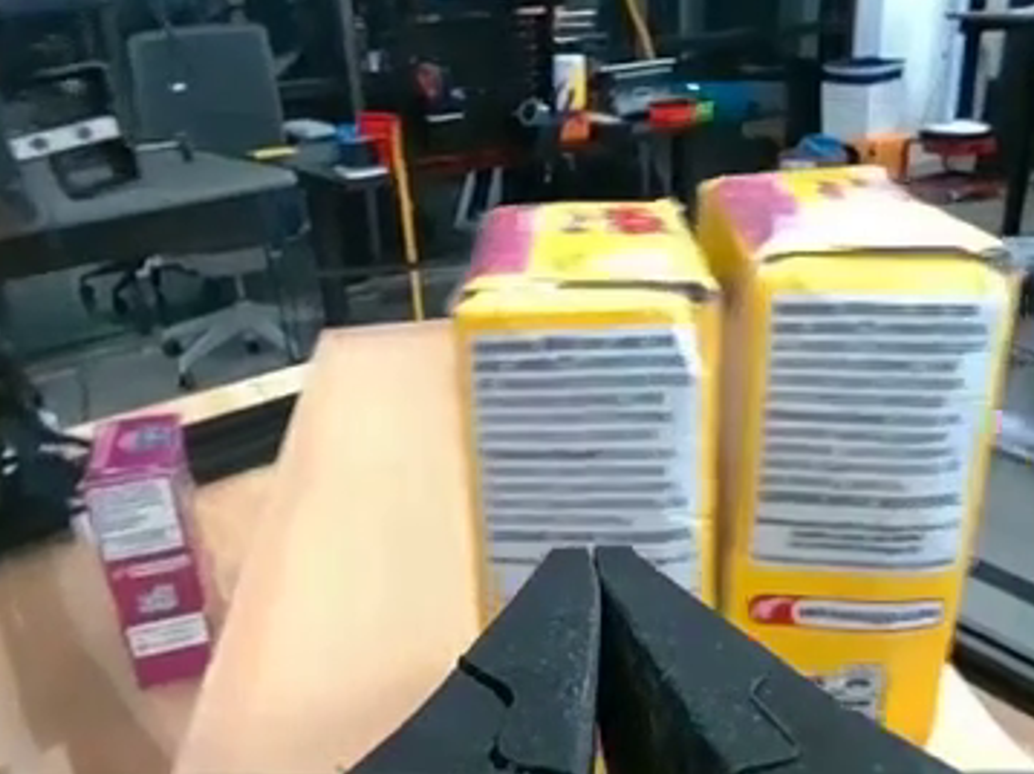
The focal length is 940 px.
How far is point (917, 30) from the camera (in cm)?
465.2
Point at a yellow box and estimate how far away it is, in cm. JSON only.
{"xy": [870, 287], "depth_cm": 14.4}
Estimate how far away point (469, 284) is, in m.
0.151
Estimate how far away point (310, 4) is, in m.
3.382
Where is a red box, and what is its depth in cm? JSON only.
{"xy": [137, 480], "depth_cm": 43.9}
